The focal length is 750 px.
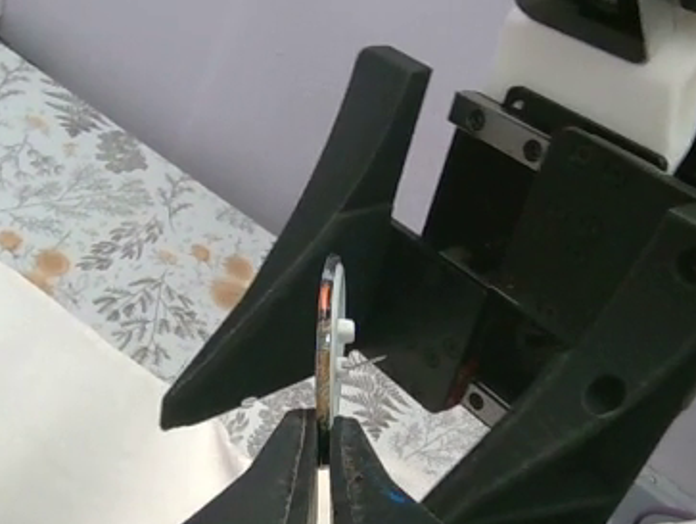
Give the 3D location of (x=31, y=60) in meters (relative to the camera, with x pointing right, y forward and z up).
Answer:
(-0.350, 0.847, 0.222)

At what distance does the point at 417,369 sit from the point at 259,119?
577mm

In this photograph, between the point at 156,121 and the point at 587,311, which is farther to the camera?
the point at 156,121

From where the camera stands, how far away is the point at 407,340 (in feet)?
0.798

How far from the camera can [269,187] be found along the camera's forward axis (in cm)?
81.3

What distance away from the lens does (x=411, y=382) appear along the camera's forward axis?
0.805ft

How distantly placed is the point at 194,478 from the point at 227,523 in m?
0.495

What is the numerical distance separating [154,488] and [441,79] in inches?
16.91

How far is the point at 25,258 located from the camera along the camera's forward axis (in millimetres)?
624

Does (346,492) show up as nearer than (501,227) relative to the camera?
Yes

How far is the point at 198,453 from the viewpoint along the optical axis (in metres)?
0.569

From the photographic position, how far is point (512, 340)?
22.7 centimetres

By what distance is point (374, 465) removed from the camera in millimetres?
110

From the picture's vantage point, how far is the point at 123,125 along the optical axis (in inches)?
33.17

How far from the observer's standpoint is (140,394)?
58.3 centimetres

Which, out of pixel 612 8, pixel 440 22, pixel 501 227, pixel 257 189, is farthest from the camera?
pixel 257 189

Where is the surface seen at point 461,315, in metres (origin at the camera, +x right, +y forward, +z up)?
(0.034, 0.226, -0.016)

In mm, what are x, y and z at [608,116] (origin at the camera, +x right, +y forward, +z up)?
(64, 190, 35)

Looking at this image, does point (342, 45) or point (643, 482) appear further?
point (643, 482)

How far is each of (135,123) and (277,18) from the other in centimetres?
21.4

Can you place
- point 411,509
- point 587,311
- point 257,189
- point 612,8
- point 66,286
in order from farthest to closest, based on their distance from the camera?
point 257,189 > point 66,286 > point 587,311 > point 612,8 > point 411,509

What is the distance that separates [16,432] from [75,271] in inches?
6.60
